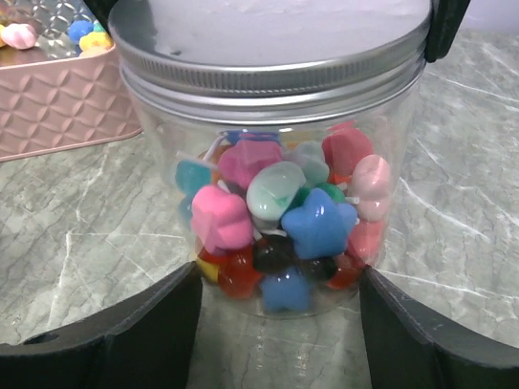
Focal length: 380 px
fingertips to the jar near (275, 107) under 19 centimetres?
yes
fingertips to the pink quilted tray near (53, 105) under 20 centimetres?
yes
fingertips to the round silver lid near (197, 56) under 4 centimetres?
no
